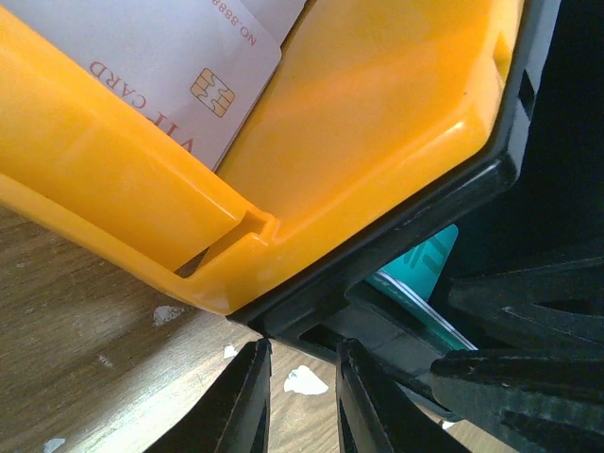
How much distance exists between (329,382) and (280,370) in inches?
1.07

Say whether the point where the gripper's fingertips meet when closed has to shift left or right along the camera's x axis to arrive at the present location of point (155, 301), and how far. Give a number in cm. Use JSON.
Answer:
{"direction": "left", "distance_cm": 4.2}

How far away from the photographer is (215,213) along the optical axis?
67 mm

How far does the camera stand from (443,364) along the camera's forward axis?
0.086m

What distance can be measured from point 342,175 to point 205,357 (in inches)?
3.05

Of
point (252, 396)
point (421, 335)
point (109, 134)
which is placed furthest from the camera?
point (421, 335)

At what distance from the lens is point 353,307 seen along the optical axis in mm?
88

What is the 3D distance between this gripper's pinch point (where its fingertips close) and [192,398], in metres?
0.041

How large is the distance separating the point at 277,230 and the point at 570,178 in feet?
0.507

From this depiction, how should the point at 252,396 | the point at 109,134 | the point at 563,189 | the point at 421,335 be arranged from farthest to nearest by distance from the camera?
the point at 563,189 → the point at 421,335 → the point at 252,396 → the point at 109,134

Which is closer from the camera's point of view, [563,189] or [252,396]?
[252,396]

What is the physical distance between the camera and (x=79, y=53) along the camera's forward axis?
8.1cm

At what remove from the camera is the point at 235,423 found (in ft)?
0.204

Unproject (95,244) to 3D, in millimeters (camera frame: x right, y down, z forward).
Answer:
(-36, 3, 65)

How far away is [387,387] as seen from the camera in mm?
66

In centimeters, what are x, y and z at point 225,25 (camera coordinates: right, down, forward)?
(-2.1, -5.6, 10.1)

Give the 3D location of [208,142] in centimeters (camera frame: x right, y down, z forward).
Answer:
(-2.5, -2.4, 9.9)

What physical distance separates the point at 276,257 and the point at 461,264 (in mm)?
132

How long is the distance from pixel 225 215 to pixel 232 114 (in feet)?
0.151

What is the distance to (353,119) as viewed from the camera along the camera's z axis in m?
0.073

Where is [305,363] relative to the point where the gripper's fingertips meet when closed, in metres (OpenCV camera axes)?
(0.001, 0.017, 0.045)

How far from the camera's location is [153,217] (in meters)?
0.065

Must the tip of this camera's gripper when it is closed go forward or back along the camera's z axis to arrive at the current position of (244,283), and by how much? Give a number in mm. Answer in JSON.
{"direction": "back", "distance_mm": 20}

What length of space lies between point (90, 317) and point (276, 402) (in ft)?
0.232

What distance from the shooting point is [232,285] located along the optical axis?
0.248ft

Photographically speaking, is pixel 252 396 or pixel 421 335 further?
pixel 421 335

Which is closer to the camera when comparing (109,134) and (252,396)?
(109,134)
